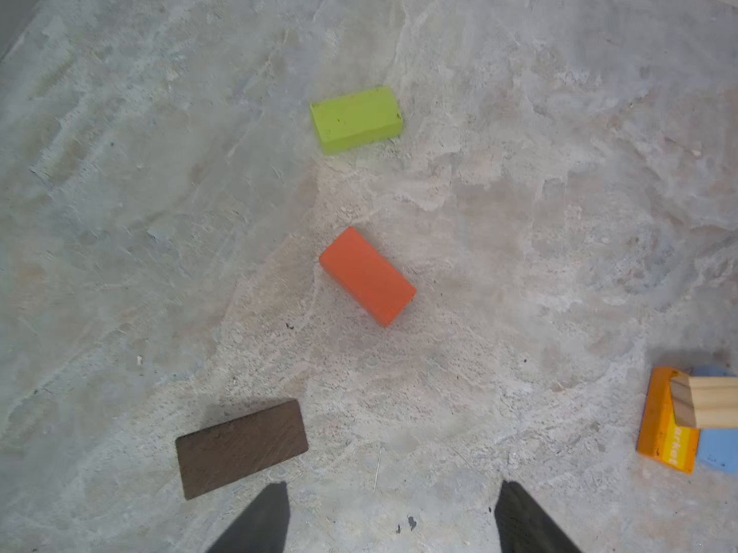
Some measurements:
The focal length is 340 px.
(1) If this image loads line by line from the bottom up, which of the dark brown block located at [241, 448] or the orange-red block located at [367, 276] appears on screen first?
Solution: The dark brown block
(2) If the photo were rotated 180 degrees, would the dark brown block located at [241, 448] be to the left or right of the lime block located at [355, 119]?
Solution: Right
(3) After mirroring the image left-to-right, is the dark brown block located at [241, 448] on the left or right side?
Solution: Right
